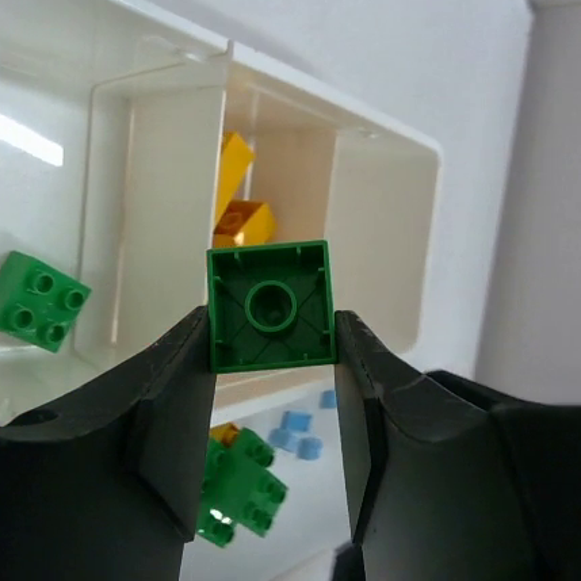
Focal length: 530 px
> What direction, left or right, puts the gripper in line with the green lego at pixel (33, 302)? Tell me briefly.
Left, that's it.
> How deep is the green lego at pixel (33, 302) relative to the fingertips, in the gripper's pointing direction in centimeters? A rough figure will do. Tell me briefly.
4 centimeters in the pointing direction.
